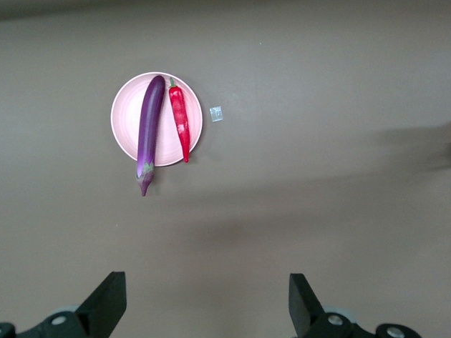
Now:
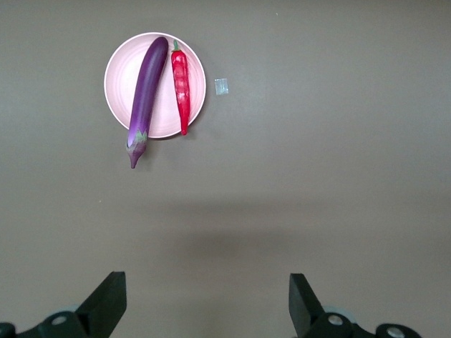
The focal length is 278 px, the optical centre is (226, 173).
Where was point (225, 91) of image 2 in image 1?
[220, 117]
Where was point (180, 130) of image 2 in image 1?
[182, 157]
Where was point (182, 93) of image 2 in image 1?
[181, 124]
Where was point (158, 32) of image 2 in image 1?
[155, 71]
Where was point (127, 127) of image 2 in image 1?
[135, 159]
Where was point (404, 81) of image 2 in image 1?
[383, 94]
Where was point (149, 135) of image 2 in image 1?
[156, 164]
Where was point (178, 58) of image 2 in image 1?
[175, 93]
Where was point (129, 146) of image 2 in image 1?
[139, 176]
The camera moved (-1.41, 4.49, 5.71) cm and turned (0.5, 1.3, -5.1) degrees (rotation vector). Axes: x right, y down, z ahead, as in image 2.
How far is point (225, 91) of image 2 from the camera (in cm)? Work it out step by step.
In image 1: (220, 117)
Lens distortion: small
Corrected for the turn = (220, 117) rotated by (-0.5, -1.3, 5.1) degrees = (219, 119)
Shift in y = 119 - 91 = 28 px
Pixels from centre = 119 - 173 = -54 px
Depth = (focal length · move down - pixels from centre · move ahead) / shift = (278 · 4.49 - (-54) · 5.71) / 28 = (1248.22 - (-308.34)) / 28 = 1556.56 / 28 = 55.6 cm
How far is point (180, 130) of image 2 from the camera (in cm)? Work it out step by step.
In image 1: (182, 157)
Lens distortion: small
Corrected for the turn = (182, 157) rotated by (-0.5, -1.3, 5.1) degrees = (177, 155)
Shift in y = 155 - 130 = 25 px
Pixels from centre = 155 - 173 = -18 px
Depth = (focal length · move down - pixels from centre · move ahead) / shift = (278 · 4.49 - (-18) · 5.71) / 25 = (1248.22 - (-102.78)) / 25 = 1351 / 25 = 54.0 cm
